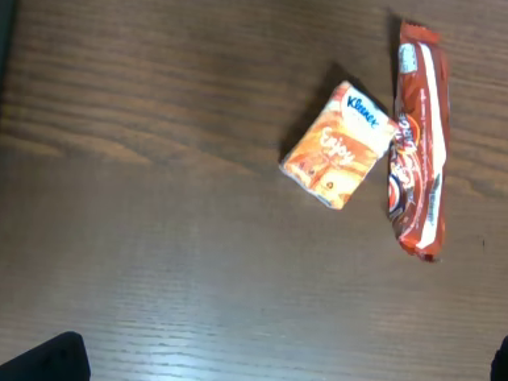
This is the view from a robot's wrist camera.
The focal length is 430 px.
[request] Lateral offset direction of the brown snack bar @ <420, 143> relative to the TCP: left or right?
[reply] Right.
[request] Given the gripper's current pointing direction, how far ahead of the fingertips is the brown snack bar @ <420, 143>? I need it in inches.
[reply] ~8.8 in.
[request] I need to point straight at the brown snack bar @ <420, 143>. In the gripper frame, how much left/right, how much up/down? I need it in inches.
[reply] Right: 3.7 in, down: 0.8 in.
